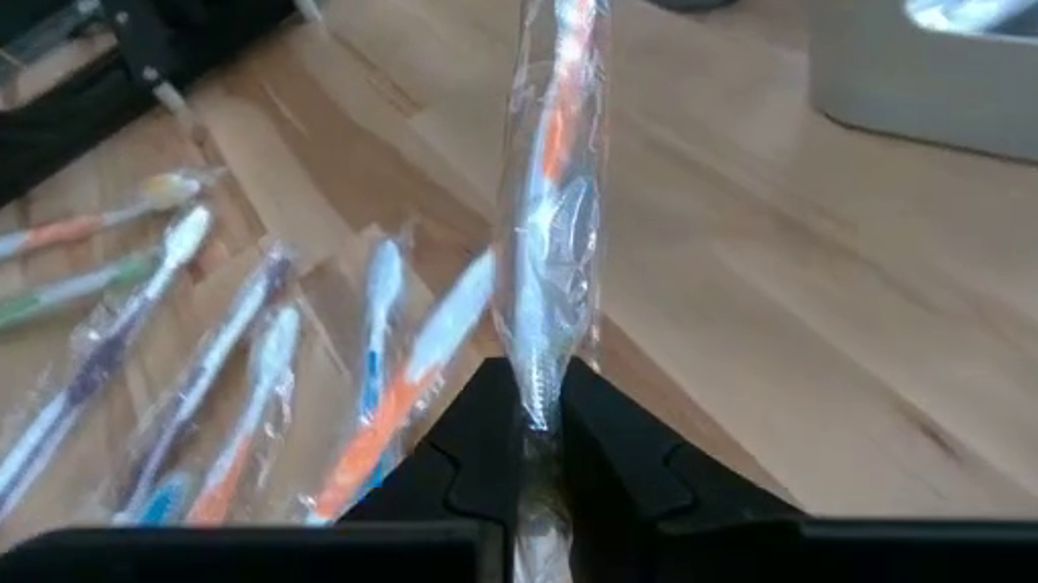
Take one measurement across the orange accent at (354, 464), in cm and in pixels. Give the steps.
Real size ≈ 5.1 cm
Edge pixels: (320, 514), (412, 383)
Size in pixels = sqrt((412 - 320)^2 + (514 - 383)^2) = 160 px
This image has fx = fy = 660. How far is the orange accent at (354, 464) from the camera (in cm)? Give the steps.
Distance = focal length * real size / size in pixels = 660 * 5.1 / 160 = 21.0 cm
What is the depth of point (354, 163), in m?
0.330
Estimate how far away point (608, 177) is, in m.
0.271
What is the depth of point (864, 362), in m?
0.195
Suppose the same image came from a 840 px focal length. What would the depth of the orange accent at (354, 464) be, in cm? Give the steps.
Distance = focal length * real size / size in pixels = 840 * 5.1 / 160 = 26.8 cm
